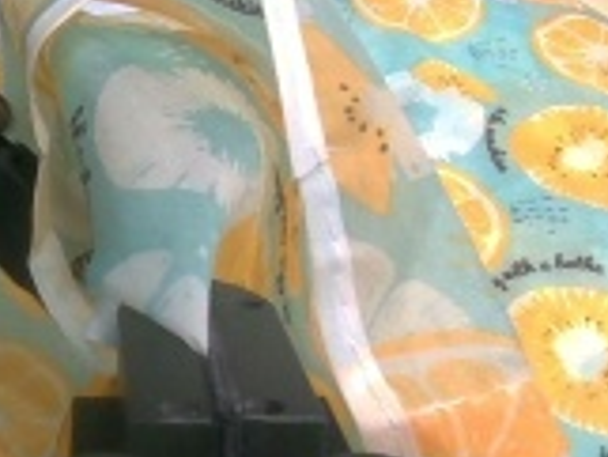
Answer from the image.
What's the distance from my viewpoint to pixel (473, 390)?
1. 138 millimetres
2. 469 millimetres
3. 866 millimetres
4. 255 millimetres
1. 138 millimetres
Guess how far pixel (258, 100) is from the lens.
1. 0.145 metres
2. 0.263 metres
1. 0.145 metres
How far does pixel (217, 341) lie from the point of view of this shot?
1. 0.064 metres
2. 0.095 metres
2. 0.095 metres
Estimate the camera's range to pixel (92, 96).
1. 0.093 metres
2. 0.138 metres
2. 0.138 metres
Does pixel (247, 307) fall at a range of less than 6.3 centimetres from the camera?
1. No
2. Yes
1. No
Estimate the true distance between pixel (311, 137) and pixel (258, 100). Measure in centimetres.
1.1 centimetres
